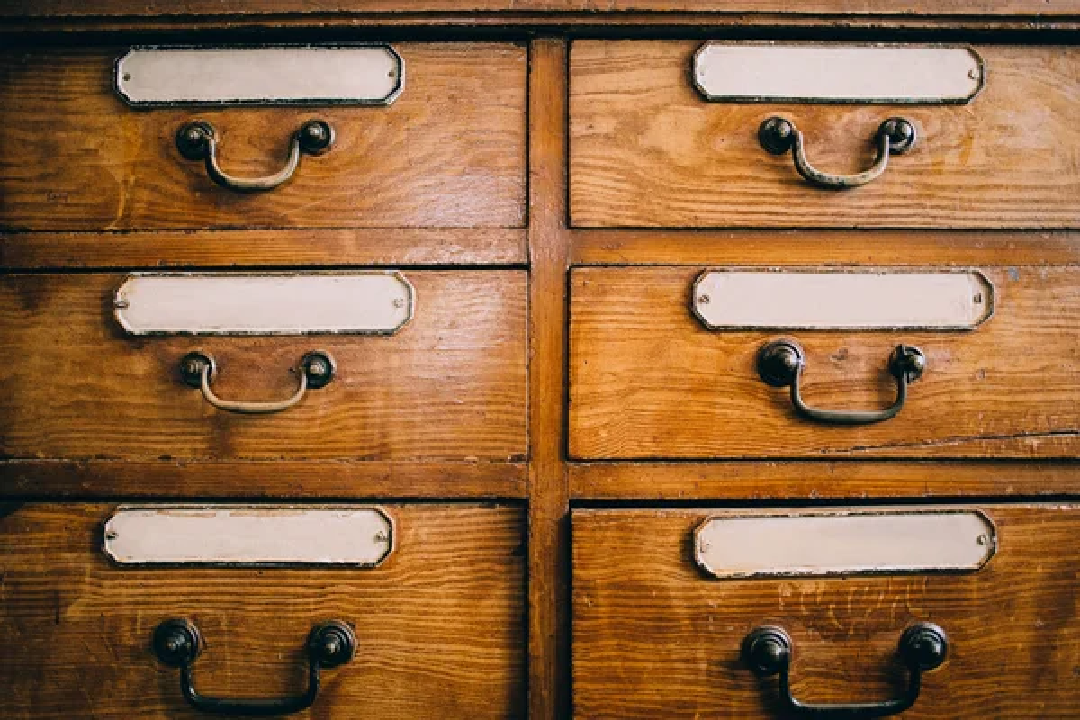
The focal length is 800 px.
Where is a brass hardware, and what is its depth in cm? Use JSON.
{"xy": [189, 647], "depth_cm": 37.6}
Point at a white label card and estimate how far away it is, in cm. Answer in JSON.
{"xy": [265, 305], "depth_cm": 37.8}
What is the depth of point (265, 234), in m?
0.382
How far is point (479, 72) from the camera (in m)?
0.384
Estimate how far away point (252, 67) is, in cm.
38.3
